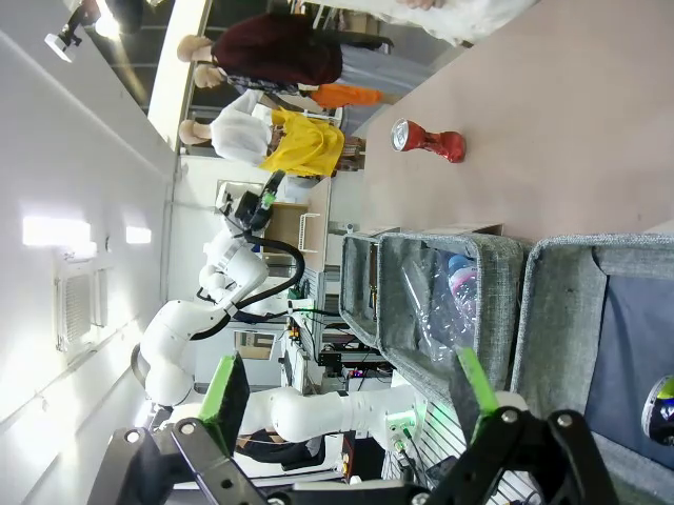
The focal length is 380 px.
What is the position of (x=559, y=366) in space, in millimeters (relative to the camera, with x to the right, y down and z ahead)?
(238, 115, 349)

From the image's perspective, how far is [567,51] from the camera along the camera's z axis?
34.8 centimetres

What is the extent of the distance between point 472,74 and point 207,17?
6.412 meters

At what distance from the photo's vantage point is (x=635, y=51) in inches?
9.87

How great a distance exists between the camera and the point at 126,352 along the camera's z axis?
3612 mm

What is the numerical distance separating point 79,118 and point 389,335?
9.796 ft

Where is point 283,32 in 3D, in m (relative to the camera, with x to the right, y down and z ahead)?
(-0.274, -1.161, 1.683)

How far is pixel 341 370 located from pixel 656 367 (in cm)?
243.0

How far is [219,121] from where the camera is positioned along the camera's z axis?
235.7cm

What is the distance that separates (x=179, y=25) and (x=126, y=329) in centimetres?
490.1

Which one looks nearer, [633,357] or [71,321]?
[633,357]

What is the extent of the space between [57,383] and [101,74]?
255.7cm

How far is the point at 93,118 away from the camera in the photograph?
260.6cm

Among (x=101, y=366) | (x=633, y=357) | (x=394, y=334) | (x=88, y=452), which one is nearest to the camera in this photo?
(x=633, y=357)

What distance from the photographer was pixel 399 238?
0.623 metres

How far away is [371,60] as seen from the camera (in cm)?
187.9

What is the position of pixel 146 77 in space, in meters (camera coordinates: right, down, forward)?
(-3.075, -2.947, 5.099)

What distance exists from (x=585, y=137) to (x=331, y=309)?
2339mm

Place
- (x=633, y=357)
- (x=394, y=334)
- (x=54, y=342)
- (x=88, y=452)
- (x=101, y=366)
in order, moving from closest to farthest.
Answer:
(x=633, y=357) → (x=394, y=334) → (x=54, y=342) → (x=88, y=452) → (x=101, y=366)

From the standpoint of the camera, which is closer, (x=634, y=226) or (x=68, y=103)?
(x=634, y=226)

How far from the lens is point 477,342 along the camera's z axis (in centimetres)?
40.1

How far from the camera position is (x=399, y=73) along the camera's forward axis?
193.0 cm

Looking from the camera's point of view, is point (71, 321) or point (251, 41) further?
point (71, 321)
